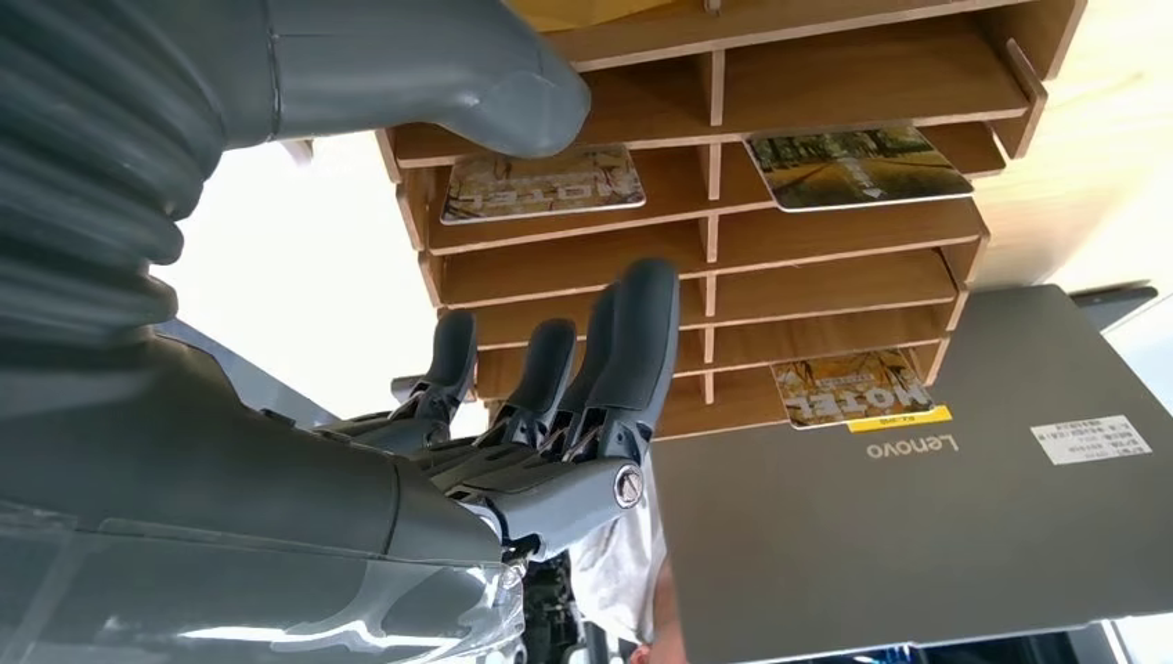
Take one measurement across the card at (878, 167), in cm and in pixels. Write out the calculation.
True size ≈ 5.2 cm
Endpoints: (763, 175), (949, 163)
Size in pixels = sqrt((949 - 763)^2 + (175 - 163)^2) = 186 px
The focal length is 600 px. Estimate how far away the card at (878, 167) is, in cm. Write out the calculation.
Depth = focal length * true size / size in pixels = 600 * 5.2 / 186 = 16.8 cm
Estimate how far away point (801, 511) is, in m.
0.375
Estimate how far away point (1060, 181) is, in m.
0.351
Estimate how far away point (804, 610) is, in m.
0.338
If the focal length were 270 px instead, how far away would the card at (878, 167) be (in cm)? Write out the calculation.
Depth = focal length * true size / size in pixels = 270 * 5.2 / 186 = 7.5 cm
